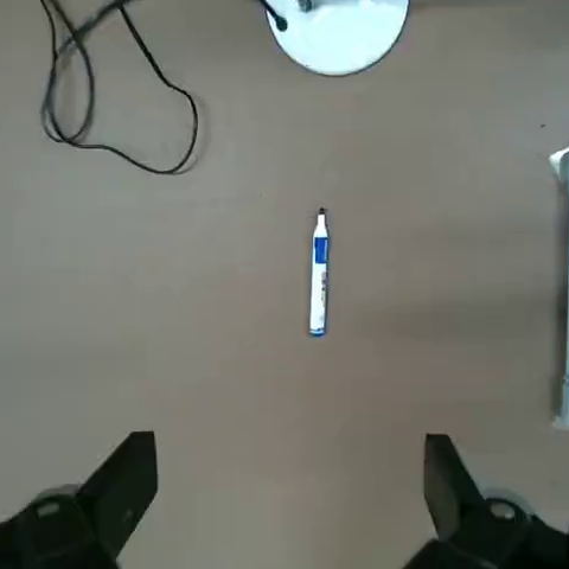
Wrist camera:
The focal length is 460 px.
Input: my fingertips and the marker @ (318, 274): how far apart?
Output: 34.5cm
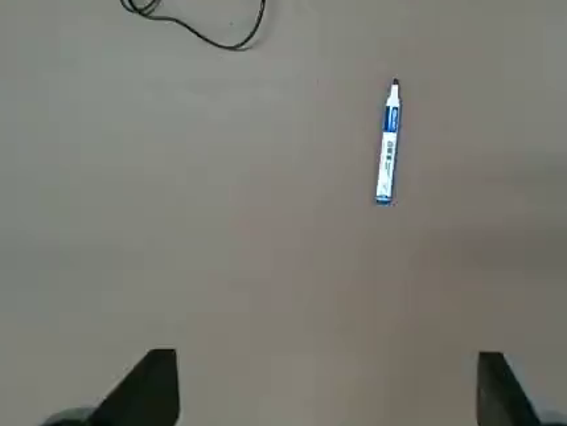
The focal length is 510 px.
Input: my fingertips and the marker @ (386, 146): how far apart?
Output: 42.1cm
